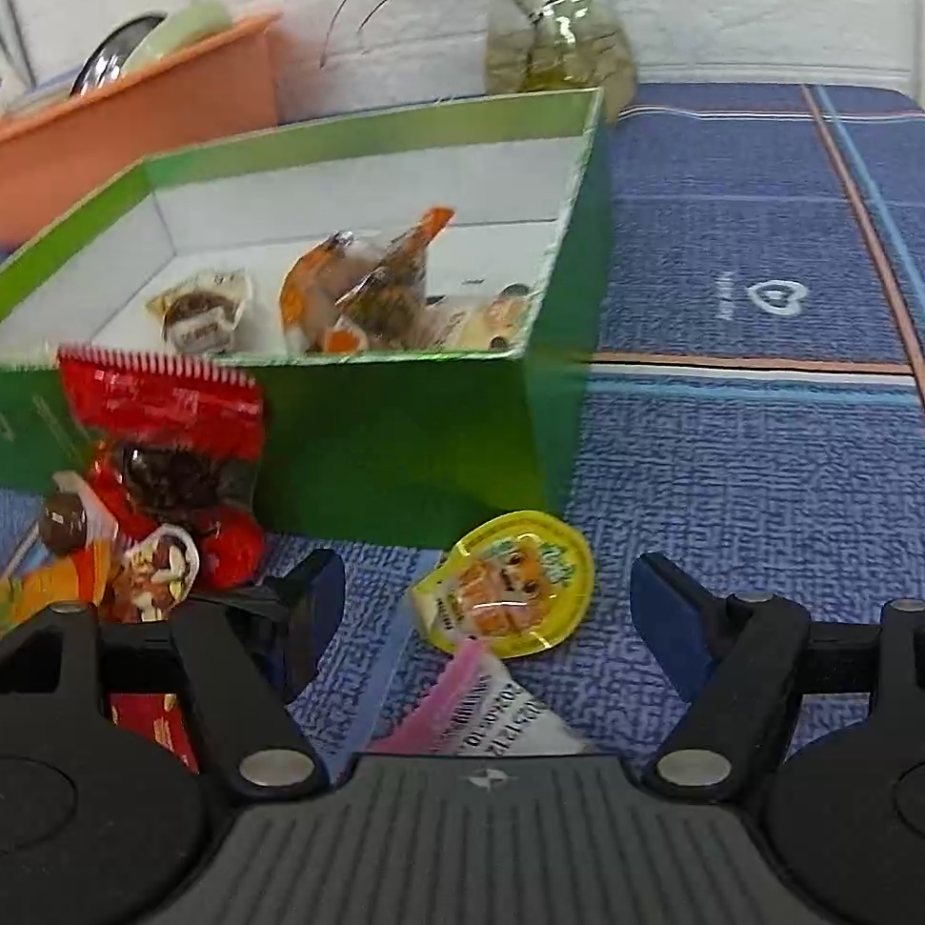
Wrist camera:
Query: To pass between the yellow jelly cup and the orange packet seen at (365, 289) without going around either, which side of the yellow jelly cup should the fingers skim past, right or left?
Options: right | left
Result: left
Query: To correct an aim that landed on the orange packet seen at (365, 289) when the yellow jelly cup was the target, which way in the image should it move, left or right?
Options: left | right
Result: right
